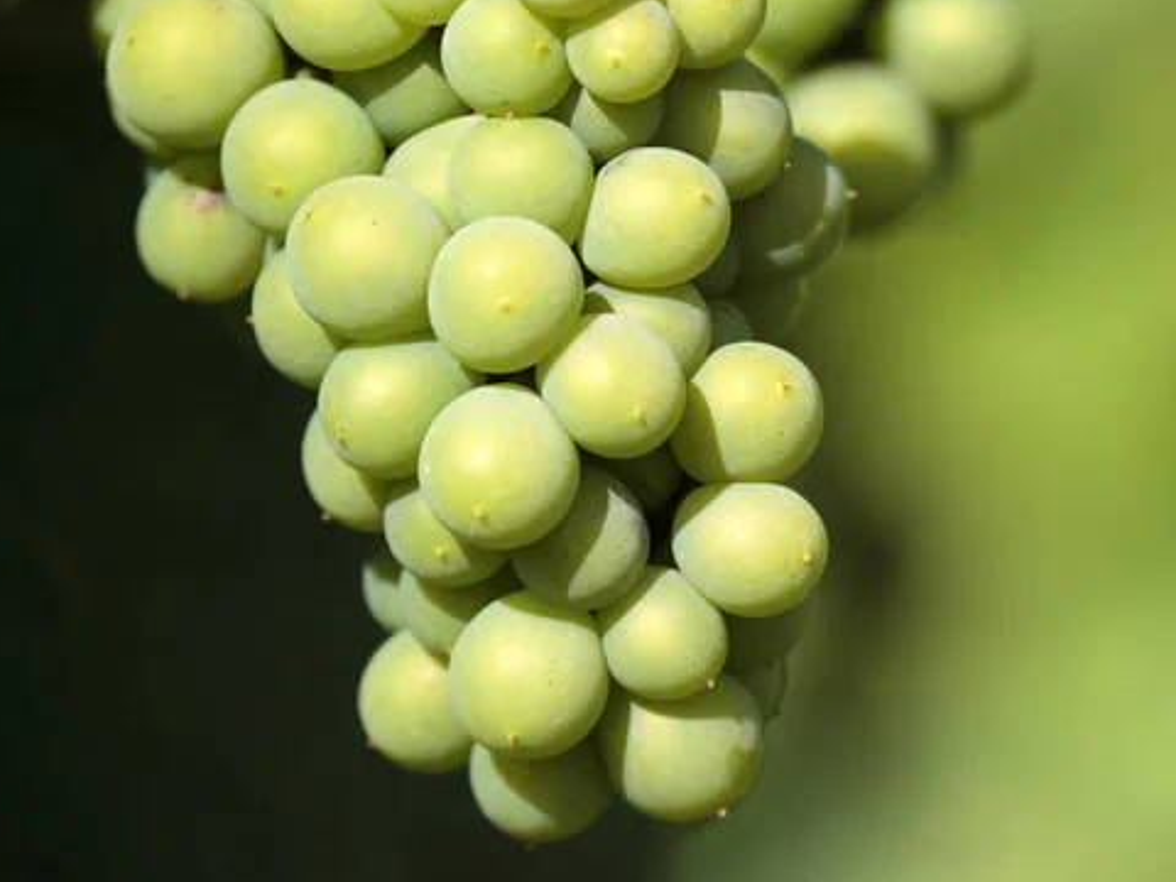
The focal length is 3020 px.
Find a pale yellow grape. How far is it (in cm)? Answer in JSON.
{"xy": [527, 677], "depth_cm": 23.2}
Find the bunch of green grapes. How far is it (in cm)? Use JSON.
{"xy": [515, 263], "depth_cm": 22.7}
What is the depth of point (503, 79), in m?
0.234
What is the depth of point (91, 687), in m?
0.330
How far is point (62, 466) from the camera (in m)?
0.329
